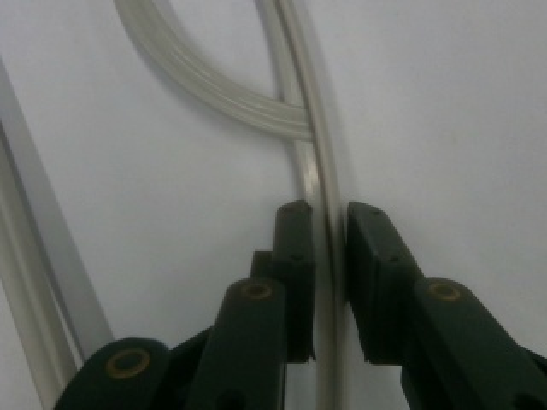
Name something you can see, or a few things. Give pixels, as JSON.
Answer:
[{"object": "hanger", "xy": [308, 128]}]

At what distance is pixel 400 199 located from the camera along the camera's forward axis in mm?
107

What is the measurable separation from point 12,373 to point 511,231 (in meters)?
0.154

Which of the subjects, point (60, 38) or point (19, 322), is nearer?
point (19, 322)

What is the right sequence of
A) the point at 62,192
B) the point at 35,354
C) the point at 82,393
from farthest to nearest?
the point at 62,192
the point at 35,354
the point at 82,393

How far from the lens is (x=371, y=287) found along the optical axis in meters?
0.073

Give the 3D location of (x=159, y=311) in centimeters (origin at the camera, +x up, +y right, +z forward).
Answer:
(-3.2, -3.3, 11.1)

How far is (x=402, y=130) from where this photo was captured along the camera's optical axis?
10.8 centimetres

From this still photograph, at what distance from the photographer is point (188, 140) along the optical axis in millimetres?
113

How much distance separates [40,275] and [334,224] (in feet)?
0.270

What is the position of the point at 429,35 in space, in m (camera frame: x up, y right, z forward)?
(0.051, 0.047, 0.109)

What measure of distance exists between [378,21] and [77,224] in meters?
0.109

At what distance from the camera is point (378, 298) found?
0.072 metres

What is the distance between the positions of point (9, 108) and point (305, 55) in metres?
0.092

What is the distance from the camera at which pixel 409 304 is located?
6.9 centimetres

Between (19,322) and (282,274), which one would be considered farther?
(19,322)

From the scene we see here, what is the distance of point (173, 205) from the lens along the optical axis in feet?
0.368

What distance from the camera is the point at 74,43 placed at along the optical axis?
11.7 centimetres
